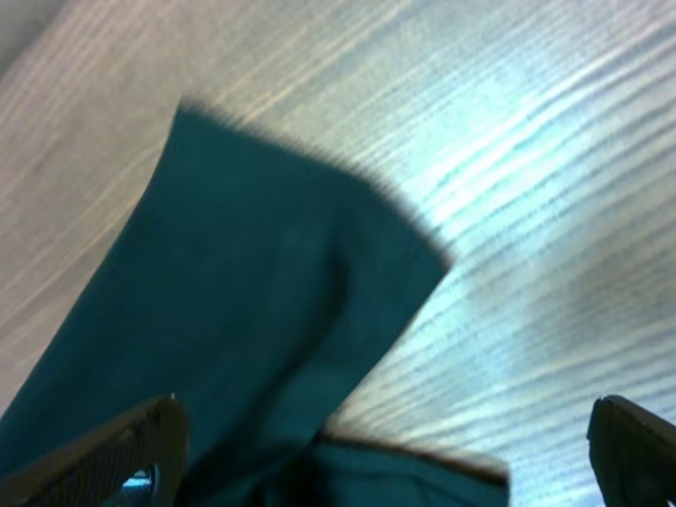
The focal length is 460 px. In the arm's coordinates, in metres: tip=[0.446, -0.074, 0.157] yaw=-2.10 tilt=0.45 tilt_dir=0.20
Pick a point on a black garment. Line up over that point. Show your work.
Black garment: at (265, 280)
Spot straight below the gripper: (482, 288)
Offset right in the image ≈ -0.138 m
Offset up in the image ≈ -0.003 m
Image right, in the arm's axes = (cos(yaw), sin(yaw)) = (cos(-2.10), sin(-2.10)) = (-0.505, -0.863)
Image up, in the arm's axes = (-sin(yaw), cos(yaw)) = (0.863, -0.505)
Move = offset right * image right + offset up * image up = -0.138 * (-0.505, -0.863) + (-0.003) * (0.863, -0.505) = (0.067, 0.121) m
Goal = tip + move = (0.446, -0.074) + (0.067, 0.121) = (0.513, 0.047) m
Distance to move = sqrt(0.067^2 + 0.121^2) = 0.138 m
Lined up before moving (within 0.02 m)? 0.138 >= 0.02, so no
